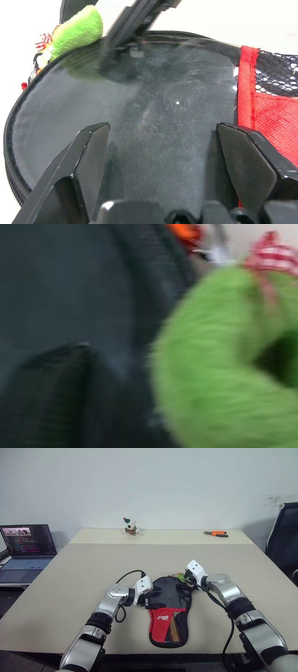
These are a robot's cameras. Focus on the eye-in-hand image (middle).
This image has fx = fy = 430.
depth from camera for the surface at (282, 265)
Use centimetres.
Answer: about 11.4 cm
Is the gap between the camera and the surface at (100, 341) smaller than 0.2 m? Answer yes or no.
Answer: yes
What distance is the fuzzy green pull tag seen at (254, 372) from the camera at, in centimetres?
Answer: about 8.9 cm
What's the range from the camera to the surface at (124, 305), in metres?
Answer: about 0.109 m
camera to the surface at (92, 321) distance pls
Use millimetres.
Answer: about 108 mm
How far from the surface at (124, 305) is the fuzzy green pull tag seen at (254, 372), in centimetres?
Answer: about 3.8 cm
